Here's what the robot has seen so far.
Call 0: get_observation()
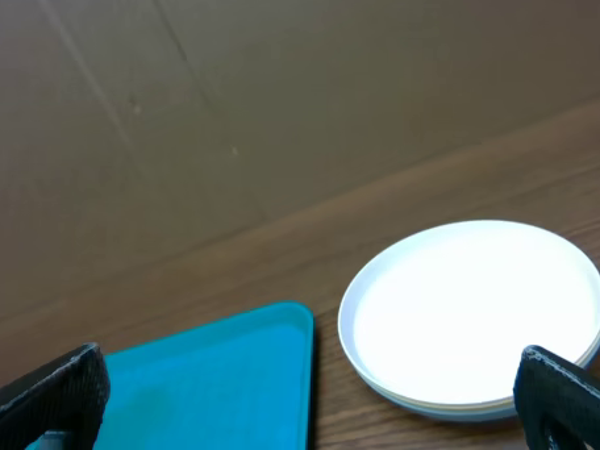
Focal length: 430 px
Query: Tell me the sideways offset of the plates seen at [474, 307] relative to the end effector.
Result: 12.8 cm to the right
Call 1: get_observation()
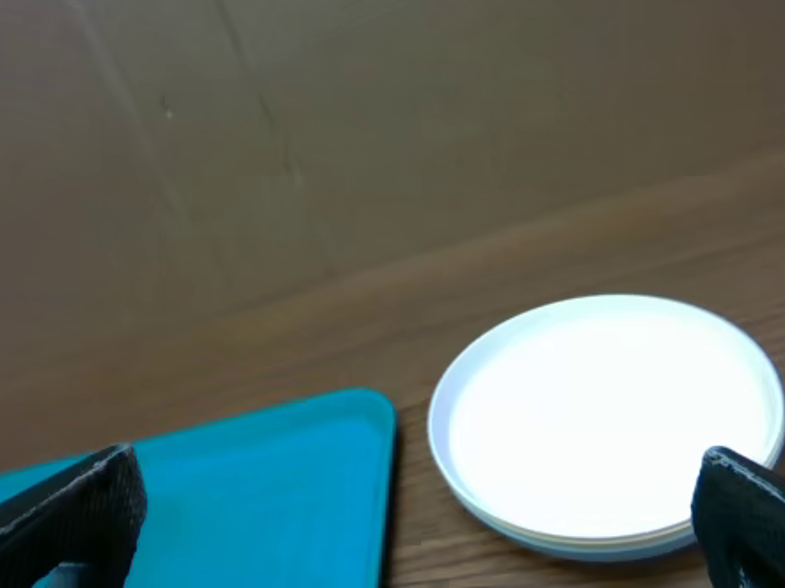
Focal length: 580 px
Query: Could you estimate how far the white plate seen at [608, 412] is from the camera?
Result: 33.5 cm
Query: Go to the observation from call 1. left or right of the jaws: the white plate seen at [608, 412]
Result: Right
